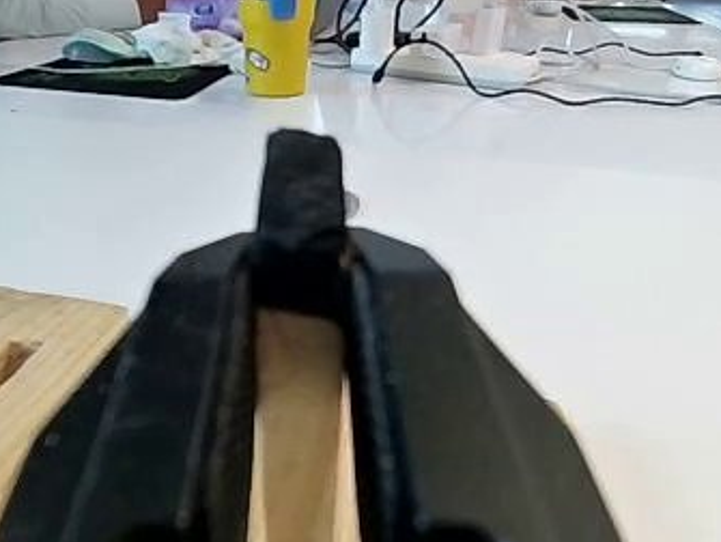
**Question:** Could you estimate how far point (278, 233) is from the camera?
**Answer:** 0.084 meters

**Question:** Which is the more faraway one, point (33, 18) or point (433, 130)?
**Answer:** point (33, 18)

**Question:** What's the camera depth reading for point (569, 87)?
**Answer:** 0.637 meters

**Question:** Give me the range from the camera to point (250, 46).
**Answer:** 0.581 meters

**Question:** How far away does point (315, 392) sit from the point where this was shot?
**Answer:** 0.092 meters

